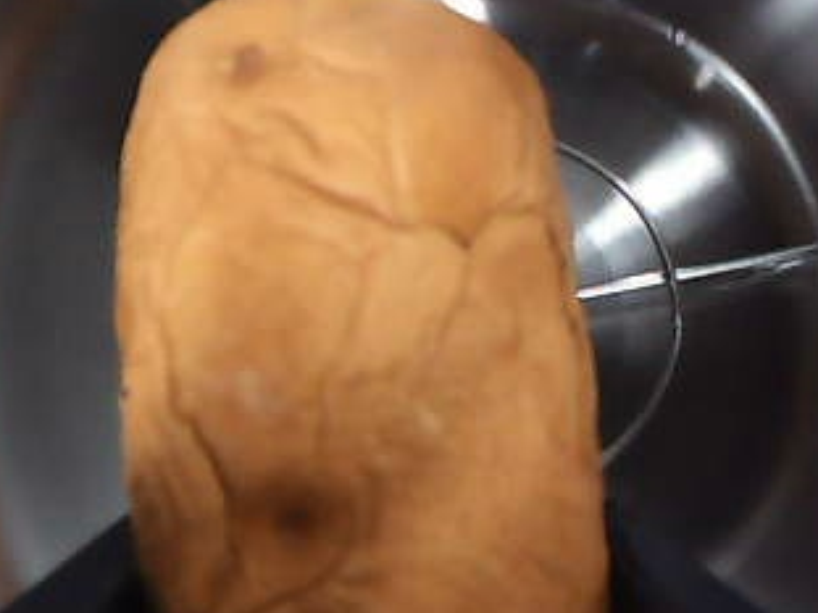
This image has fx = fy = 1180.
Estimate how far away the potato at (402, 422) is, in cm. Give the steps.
Actual span ≈ 4.3 cm
Opposite edges: (121, 446), (596, 407)
Apparent span = √((596 - 121)² + (446 - 407)²) = 477 px
Depth = focal length × actual span / apparent span = 1180 × 4.3 / 477 = 10.6 cm
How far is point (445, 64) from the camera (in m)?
0.11
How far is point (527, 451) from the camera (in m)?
0.10
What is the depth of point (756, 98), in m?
0.18
